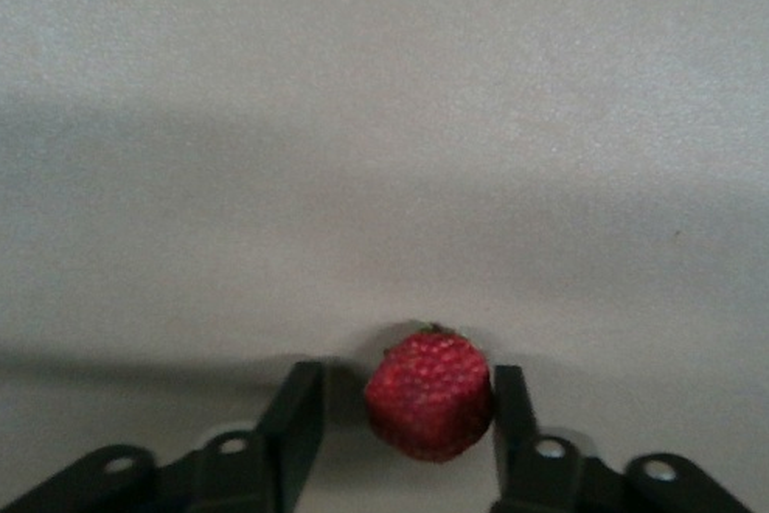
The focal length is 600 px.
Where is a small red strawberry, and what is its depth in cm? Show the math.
Position in the image: (427, 395)
Opposite edges: (402, 450), (465, 339)
Size in pixels = √((465 − 402)² + (450 − 339)²) = 128 px
Real size ≈ 3.0 cm
Distance from the camera = focal length × real size / size in pixels = 600 × 3.0 / 128 = 14.1 cm
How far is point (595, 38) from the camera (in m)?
0.16
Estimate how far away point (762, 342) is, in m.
0.17
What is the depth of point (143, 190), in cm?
14.6
